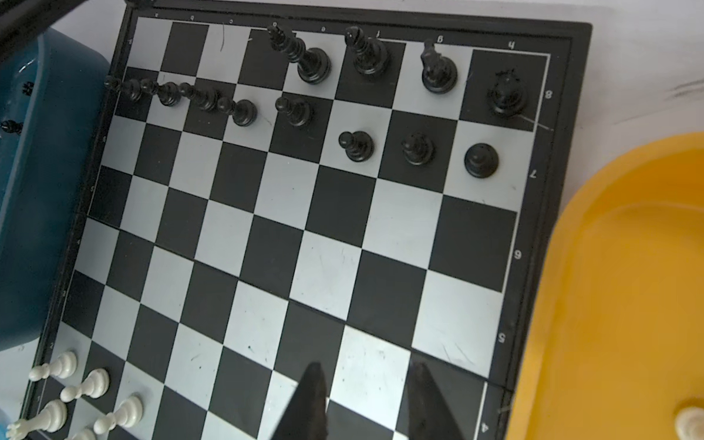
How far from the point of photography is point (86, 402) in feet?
0.943

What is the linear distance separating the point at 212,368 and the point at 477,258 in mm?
164

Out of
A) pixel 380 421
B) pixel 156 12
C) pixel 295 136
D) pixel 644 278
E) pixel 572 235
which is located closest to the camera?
pixel 572 235

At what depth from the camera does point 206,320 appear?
249 mm

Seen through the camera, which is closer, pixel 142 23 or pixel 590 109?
pixel 590 109

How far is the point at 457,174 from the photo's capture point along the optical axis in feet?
0.630

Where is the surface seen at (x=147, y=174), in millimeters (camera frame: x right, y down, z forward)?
(-141, -31, 273)

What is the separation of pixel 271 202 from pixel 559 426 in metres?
0.176

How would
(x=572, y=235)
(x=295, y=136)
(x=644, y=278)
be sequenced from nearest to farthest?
(x=572, y=235) < (x=644, y=278) < (x=295, y=136)

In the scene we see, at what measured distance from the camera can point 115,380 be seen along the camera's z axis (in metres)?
0.277

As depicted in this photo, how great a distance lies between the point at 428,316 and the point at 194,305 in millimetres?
144

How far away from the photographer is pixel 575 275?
0.185 metres

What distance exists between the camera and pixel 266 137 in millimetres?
236

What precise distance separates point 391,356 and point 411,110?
0.116 meters

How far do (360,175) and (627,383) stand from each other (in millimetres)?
149

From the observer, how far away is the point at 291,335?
226 mm

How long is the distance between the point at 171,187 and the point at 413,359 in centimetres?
18.2

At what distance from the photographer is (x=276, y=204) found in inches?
9.12

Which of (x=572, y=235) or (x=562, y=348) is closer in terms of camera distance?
(x=572, y=235)

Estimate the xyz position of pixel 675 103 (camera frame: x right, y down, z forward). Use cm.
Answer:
(15.0, -5.1, 17.3)

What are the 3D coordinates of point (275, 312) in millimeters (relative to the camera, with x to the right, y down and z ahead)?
(-42, 46, 231)

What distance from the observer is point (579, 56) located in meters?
0.169

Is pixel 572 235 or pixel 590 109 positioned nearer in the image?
pixel 572 235
